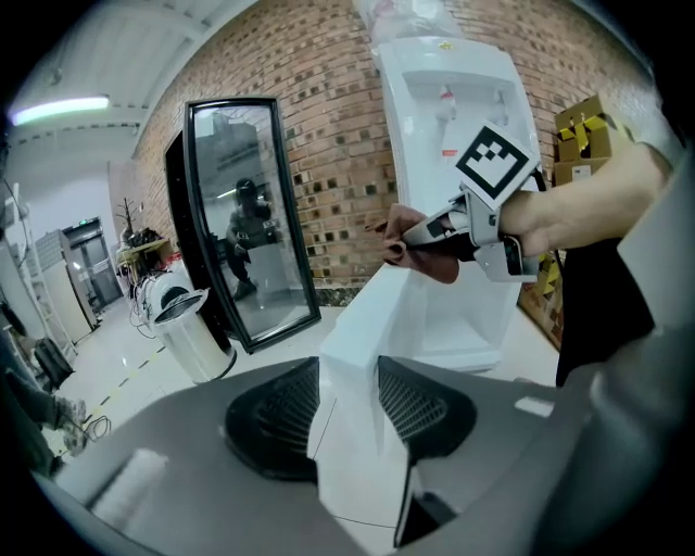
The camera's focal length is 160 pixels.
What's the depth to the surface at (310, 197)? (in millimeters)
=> 725 millimeters
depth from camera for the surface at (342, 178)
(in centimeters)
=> 65.3 centimeters
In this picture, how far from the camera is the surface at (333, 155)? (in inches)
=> 24.4 inches
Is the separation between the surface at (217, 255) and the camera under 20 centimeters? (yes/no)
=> no
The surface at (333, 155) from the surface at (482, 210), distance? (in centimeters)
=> 70.3 centimeters
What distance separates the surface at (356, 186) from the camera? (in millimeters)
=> 652 millimeters
